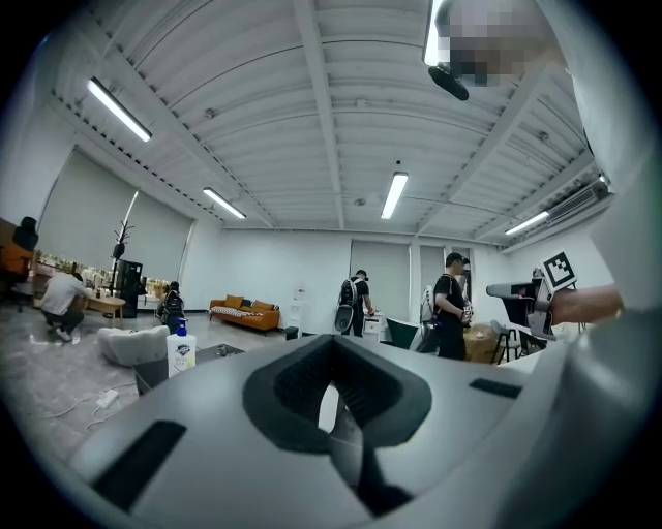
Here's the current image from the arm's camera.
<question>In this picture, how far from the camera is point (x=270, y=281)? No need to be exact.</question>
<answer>3.8 meters</answer>
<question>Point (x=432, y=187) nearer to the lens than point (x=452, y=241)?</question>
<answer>yes</answer>
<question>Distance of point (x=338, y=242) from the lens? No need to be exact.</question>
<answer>4.0 meters</answer>
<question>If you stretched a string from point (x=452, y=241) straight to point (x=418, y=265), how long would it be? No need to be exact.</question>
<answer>1.3 meters</answer>
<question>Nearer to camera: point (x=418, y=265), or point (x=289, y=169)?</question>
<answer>point (x=289, y=169)</answer>
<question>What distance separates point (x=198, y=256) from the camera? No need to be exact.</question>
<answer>3.5 meters</answer>
